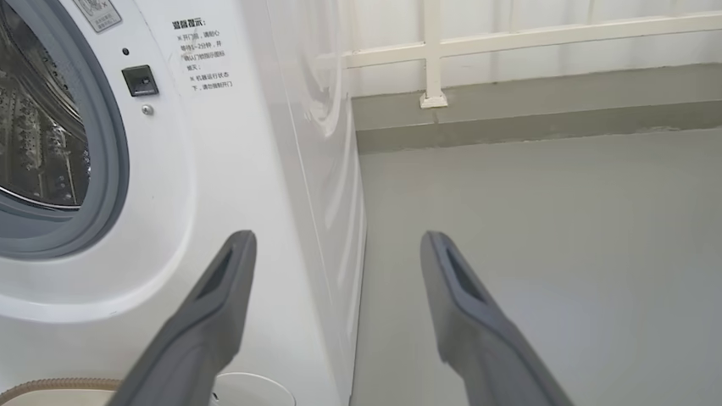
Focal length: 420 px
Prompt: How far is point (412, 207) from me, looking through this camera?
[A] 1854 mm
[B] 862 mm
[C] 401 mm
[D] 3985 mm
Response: B

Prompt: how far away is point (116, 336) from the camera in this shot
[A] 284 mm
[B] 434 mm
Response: B

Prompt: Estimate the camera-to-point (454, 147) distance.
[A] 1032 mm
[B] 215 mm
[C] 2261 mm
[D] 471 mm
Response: A

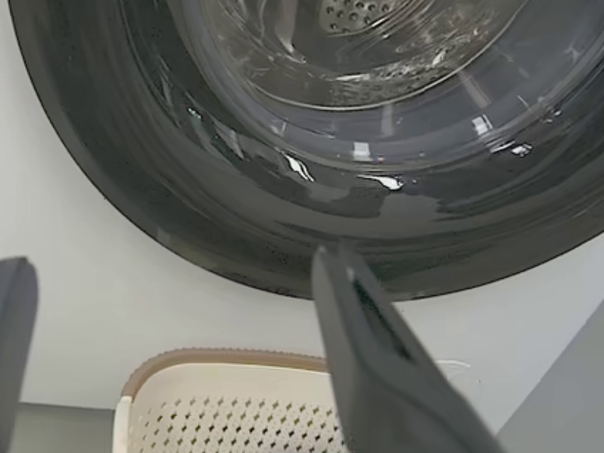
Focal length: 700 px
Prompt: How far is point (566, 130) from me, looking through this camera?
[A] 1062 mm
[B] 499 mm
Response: B

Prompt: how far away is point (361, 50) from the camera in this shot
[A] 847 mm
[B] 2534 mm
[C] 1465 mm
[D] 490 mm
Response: D

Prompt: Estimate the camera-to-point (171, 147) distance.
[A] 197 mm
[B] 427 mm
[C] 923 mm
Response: B

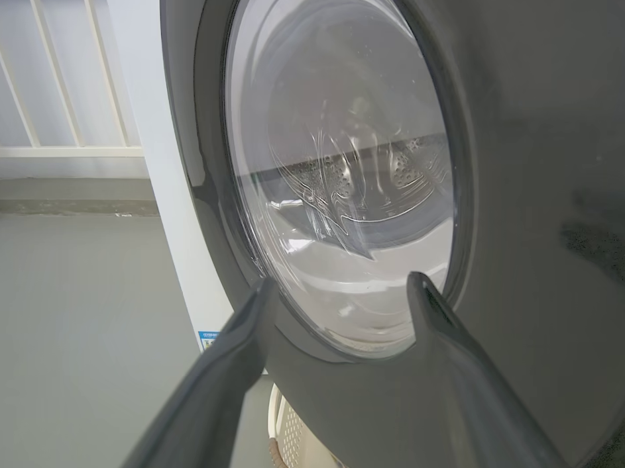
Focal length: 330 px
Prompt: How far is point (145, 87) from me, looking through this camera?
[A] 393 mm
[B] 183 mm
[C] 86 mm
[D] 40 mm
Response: A

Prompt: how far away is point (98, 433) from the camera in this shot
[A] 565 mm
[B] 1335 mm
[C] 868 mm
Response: A

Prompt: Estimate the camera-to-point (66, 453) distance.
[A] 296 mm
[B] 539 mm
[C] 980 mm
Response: B

